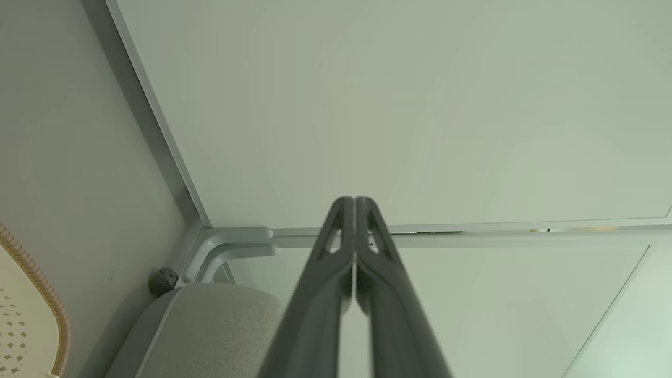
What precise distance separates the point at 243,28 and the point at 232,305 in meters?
0.508

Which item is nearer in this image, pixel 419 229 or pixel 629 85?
pixel 629 85

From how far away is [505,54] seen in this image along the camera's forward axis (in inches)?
23.91

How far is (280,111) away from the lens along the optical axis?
2.340ft

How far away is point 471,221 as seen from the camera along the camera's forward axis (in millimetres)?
863

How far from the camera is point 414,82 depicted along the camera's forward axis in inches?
25.77

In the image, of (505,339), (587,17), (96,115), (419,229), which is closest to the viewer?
(587,17)

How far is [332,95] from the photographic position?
683mm

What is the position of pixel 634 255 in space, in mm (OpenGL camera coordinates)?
(770, -171, -879)

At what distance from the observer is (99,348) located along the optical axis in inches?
25.33

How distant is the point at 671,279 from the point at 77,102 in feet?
4.811

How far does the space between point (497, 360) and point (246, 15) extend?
1.335 meters

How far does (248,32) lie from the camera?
619 millimetres

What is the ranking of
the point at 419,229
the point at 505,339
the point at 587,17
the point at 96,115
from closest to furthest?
the point at 587,17
the point at 96,115
the point at 419,229
the point at 505,339

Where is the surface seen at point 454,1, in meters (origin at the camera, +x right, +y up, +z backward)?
(0.191, 0.301, -0.564)

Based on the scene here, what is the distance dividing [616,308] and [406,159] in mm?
842

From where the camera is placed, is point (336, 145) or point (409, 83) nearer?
point (409, 83)

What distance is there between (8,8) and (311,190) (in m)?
0.599

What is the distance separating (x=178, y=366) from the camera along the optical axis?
0.585 meters

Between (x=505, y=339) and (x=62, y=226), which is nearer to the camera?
(x=62, y=226)

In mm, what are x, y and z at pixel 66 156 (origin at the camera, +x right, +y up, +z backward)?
(-448, 55, -588)

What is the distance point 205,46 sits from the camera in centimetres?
64.0

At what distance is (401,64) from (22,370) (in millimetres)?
686
